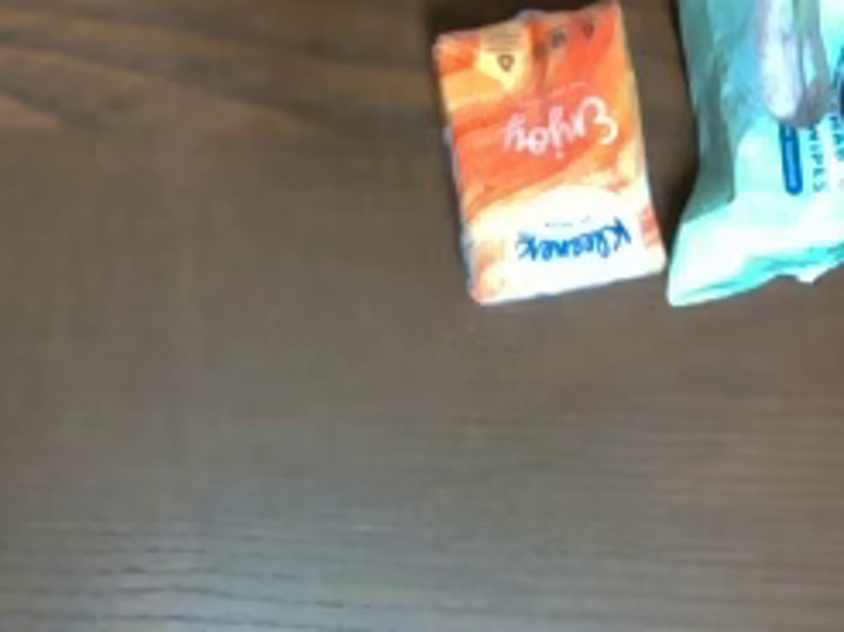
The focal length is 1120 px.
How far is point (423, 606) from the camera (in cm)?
32.7
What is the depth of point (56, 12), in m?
0.318
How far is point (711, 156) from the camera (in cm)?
30.4
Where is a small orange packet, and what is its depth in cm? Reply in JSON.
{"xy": [536, 73], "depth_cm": 29.5}
